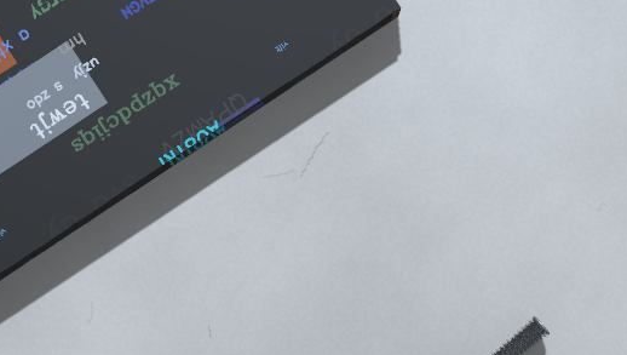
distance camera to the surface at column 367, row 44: 0.17 metres
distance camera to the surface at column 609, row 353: 0.17 metres
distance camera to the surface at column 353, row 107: 0.17 metres
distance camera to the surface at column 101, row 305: 0.17 metres
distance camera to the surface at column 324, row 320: 0.17 metres
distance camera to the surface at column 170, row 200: 0.17 metres
